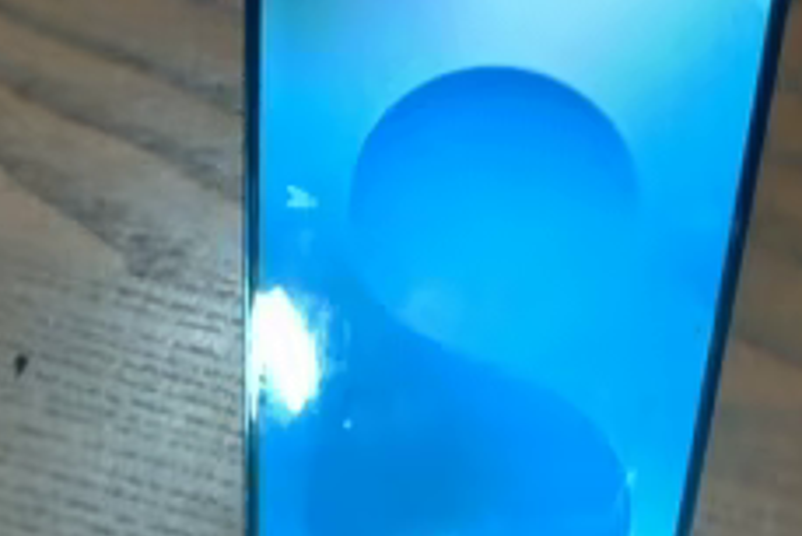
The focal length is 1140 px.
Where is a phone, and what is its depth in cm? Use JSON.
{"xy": [516, 15], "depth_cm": 15.9}
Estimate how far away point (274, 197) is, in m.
0.17
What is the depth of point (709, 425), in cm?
18.5
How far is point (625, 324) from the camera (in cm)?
17.7
